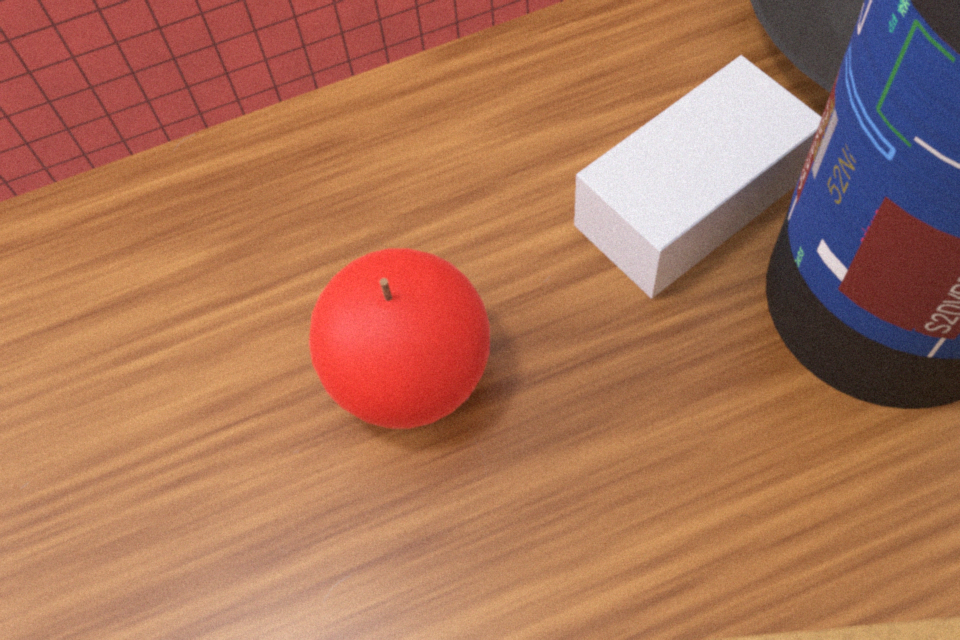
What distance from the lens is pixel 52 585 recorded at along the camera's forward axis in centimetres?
33.2

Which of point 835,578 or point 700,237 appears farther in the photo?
point 700,237

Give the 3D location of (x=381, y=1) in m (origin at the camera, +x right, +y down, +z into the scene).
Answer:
(-0.078, -0.251, 0.795)

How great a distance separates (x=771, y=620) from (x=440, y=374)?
12.8cm

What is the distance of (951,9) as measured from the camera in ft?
0.69

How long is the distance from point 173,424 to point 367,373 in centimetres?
9.0

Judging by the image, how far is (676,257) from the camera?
1.158 ft

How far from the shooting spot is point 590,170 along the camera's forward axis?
35.4cm

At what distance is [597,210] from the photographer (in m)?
0.36

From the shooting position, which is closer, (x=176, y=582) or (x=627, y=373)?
(x=176, y=582)

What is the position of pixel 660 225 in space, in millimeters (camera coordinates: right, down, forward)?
(61, -32, 342)

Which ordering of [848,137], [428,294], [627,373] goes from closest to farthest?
[848,137] → [428,294] → [627,373]

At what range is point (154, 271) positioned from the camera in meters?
0.39

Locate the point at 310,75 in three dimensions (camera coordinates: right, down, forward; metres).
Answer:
(-0.140, -0.201, 0.831)

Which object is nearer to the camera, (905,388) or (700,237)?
(905,388)

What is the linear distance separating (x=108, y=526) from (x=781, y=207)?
0.27m

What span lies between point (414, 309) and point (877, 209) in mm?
135

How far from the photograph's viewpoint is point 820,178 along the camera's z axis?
0.958 feet

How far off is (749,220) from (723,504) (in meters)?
0.11

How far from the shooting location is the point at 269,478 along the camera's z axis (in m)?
0.34

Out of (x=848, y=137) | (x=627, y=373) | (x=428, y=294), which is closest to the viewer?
(x=848, y=137)

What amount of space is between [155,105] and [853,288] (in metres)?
0.63

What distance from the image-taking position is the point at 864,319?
12.03 inches
